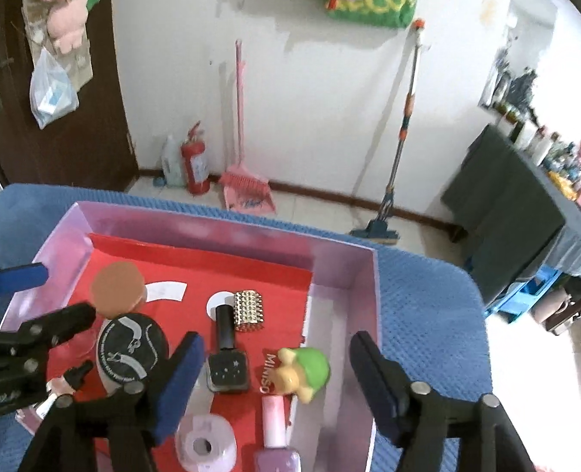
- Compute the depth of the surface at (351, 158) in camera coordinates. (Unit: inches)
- roughly 49.6 inches
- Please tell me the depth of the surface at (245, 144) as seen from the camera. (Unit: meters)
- roughly 1.275 meters
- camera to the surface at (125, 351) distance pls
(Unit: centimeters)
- roughly 16.5 centimeters
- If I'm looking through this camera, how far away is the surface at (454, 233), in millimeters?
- roughly 1377 millimeters
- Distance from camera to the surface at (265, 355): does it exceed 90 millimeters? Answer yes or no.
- yes
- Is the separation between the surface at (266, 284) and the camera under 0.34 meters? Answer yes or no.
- yes
